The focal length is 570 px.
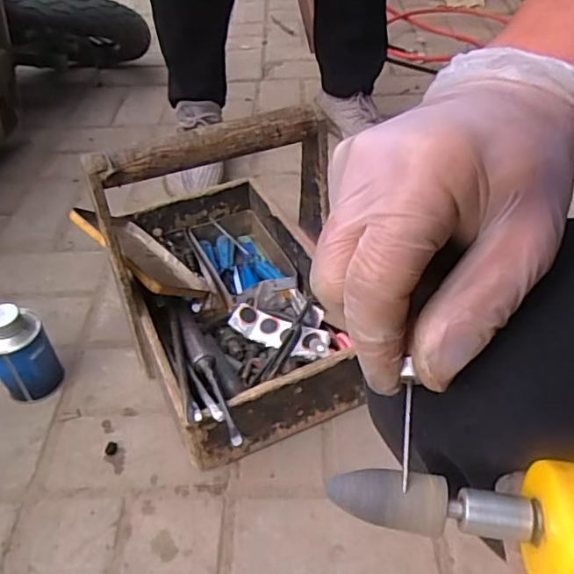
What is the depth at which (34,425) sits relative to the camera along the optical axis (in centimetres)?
62.7

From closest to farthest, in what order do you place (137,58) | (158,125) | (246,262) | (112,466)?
(112,466)
(246,262)
(158,125)
(137,58)

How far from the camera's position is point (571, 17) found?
21.6 cm

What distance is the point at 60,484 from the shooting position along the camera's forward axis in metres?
0.58

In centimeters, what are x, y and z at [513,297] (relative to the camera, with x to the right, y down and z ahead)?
(7.3, 0.3, 18.2)

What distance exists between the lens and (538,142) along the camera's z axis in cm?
18.1

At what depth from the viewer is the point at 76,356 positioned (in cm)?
70.9

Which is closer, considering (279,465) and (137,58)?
(279,465)

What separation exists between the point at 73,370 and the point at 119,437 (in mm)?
121

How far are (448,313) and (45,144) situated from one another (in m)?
1.08

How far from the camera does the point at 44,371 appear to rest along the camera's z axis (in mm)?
641

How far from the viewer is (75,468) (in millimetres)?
594

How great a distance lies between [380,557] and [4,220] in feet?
2.46

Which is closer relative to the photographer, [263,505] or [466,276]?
[466,276]

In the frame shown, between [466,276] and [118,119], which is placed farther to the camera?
[118,119]

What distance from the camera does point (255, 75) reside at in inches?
50.01

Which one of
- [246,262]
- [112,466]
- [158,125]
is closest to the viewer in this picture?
[112,466]

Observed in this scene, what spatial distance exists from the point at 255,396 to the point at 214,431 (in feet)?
0.18

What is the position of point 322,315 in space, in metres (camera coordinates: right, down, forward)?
(0.042, 0.033, 0.664)

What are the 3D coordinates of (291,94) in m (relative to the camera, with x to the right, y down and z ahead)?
(0.010, -0.413, 1.217)

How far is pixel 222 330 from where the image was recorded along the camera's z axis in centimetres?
69.2

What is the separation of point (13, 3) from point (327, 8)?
549 millimetres

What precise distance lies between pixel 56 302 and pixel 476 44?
3.884 feet
